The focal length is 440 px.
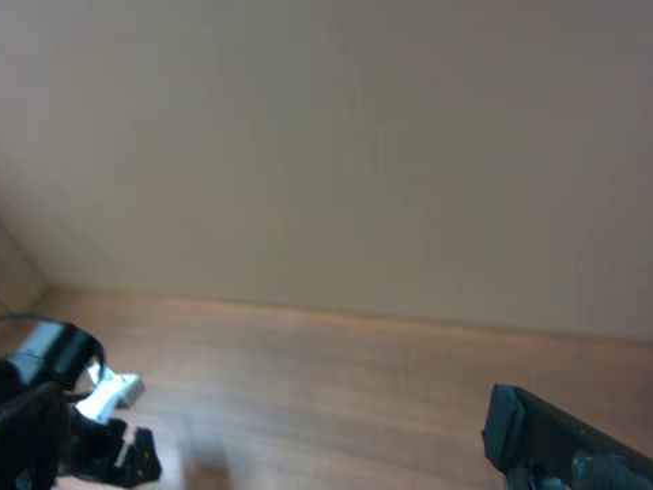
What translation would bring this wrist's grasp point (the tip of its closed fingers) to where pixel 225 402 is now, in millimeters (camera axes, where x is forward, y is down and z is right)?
(574, 208, -147)

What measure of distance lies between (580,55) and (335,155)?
0.26 m

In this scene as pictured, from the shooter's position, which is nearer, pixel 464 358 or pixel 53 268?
pixel 464 358

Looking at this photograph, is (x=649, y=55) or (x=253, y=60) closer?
(x=649, y=55)

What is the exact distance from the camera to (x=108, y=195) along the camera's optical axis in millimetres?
717

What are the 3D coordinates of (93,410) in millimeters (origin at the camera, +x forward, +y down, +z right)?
(506, 200, -282)

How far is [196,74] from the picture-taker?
1.670 ft

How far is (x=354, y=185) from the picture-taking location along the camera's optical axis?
56.7cm

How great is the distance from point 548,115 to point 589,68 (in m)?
0.05

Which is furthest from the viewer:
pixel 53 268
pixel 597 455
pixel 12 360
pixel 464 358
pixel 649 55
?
pixel 53 268

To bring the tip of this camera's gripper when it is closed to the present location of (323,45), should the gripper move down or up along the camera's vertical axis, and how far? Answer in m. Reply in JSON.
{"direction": "up", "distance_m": 0.237}

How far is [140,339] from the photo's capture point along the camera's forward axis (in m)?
0.81

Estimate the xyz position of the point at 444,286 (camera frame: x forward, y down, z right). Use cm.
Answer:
(65.2, 5.9, 16.7)

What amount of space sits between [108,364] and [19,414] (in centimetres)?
80.8

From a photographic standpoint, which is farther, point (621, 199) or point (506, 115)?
point (621, 199)

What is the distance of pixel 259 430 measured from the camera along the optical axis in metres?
0.62

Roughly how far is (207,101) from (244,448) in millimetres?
467

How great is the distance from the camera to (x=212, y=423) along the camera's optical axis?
64.3 centimetres

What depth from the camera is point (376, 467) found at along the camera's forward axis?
555 millimetres

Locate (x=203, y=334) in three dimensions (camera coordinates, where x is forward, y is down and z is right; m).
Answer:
(0.788, 0.163, -0.225)

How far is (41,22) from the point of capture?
0.51 m

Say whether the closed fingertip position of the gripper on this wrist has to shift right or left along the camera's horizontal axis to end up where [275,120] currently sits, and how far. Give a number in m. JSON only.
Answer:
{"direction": "left", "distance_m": 0.053}

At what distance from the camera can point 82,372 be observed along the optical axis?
1.525 feet

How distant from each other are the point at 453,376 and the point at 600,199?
0.29 m

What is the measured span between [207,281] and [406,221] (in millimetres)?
409

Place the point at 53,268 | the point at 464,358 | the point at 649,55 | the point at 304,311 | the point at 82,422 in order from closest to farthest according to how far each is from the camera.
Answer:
1. the point at 649,55
2. the point at 82,422
3. the point at 464,358
4. the point at 304,311
5. the point at 53,268

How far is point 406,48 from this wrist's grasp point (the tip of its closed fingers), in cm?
41.1
